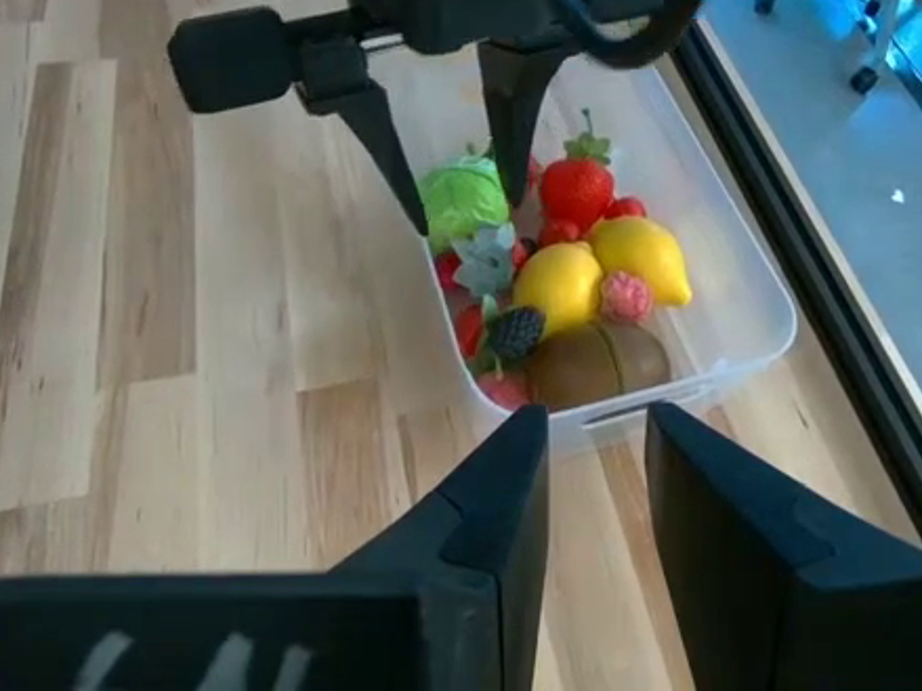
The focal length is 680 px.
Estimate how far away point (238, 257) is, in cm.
35.4
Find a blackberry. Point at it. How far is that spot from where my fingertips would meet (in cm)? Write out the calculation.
Where the fingertips would meet: pixel (606, 433), depth ≈ 10.9 cm
Blackberry: pixel (517, 326), depth ≈ 30.6 cm
Forward = object depth - fingertip depth = 30.6 - 10.9 = 19.7 cm
Right of the fingertips ≈ -2.1 cm
Down from the fingertips ≈ -1.4 cm
Straight-line distance = √(forward² + right² + down²) = √(19.7² + (-2.1)² + (-1.4)²) = 19.9 cm
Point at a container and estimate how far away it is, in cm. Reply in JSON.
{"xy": [727, 332], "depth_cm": 33.9}
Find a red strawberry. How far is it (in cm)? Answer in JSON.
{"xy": [629, 204], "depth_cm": 35.3}
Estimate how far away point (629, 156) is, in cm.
38.3
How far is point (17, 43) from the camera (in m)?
0.411
